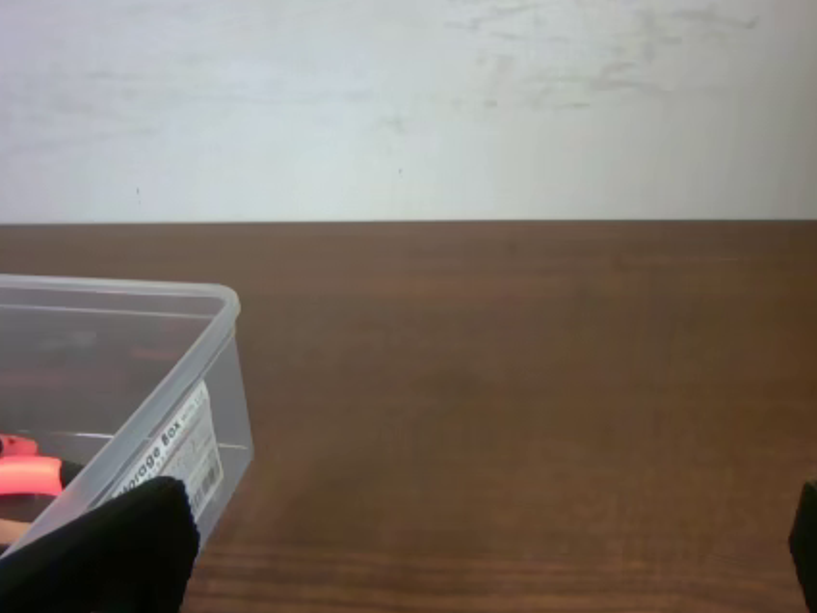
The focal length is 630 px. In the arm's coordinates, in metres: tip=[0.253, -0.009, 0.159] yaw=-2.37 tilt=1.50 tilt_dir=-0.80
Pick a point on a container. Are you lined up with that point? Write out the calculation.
Container: at (170, 303)
Where the gripper would land if it went straight down: below the image
Gap right in the image ≈ -0.159 m
Gap up in the image ≈ 0.195 m
Image right, in the arm's axes = (cos(yaw), sin(yaw)) = (cos(-2.37), sin(-2.37)) = (-0.717, -0.697)
Image up, in the arm's axes = (-sin(yaw), cos(yaw)) = (0.697, -0.717)
Move = gap right × image right + gap up × image up = -0.159 × (-0.717, -0.697) + 0.195 × (0.697, -0.717) = (0.250, -0.029) m
Goal = tip + move = (0.253, -0.009) + (0.250, -0.029) = (0.503, -0.038) m
Distance to move = √(0.250² + (-0.029)²) = 0.252 m
Lined up (within 0.02 m)? 0.252 ≥ 0.02, so no
